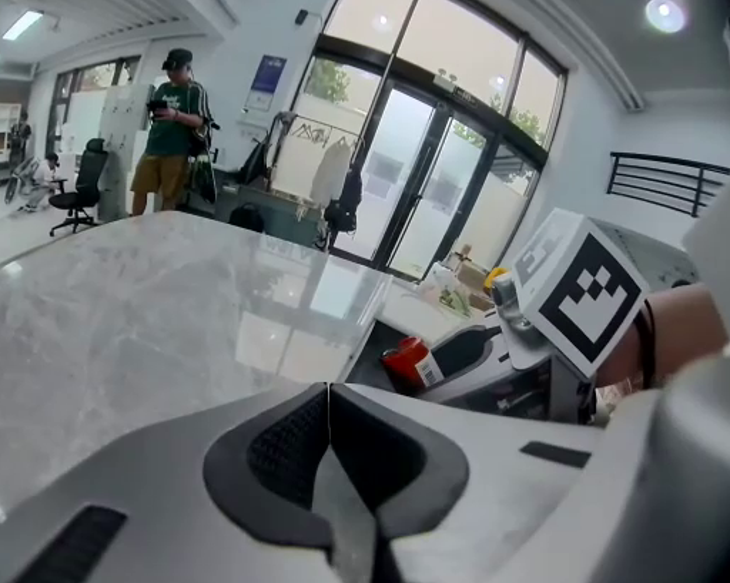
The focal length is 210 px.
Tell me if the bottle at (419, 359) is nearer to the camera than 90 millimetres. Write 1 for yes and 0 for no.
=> 0
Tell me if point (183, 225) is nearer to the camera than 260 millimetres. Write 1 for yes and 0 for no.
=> 0
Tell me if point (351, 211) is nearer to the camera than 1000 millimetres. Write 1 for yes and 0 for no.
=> 0
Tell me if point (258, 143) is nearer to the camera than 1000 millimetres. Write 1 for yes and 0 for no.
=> 0
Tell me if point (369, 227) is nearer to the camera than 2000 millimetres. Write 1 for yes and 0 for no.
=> 0
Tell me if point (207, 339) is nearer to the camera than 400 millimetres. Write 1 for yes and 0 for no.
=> 1
